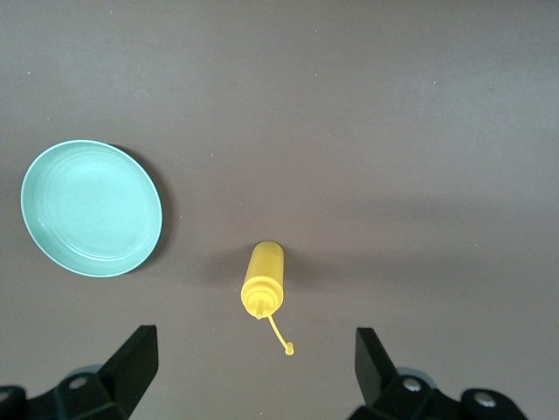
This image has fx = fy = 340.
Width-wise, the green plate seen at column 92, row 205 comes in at 19.8 centimetres.
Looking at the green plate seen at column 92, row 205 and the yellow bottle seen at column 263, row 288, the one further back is the green plate.
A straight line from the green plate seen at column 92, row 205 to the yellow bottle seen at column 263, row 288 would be 30.0 centimetres long.
